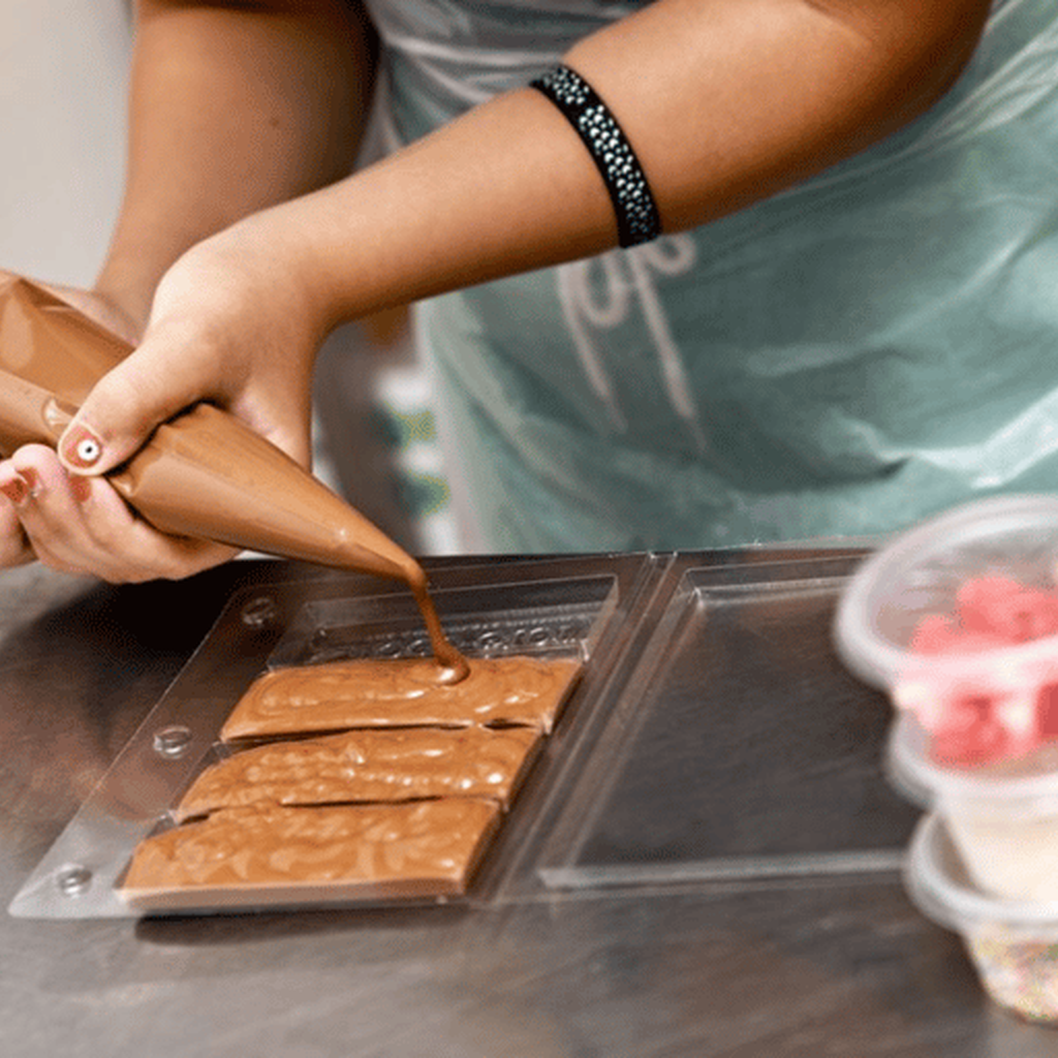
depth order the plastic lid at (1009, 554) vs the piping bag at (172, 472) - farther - The piping bag.
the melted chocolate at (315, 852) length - 0.117 m.
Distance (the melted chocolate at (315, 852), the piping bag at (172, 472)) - 0.170 m.
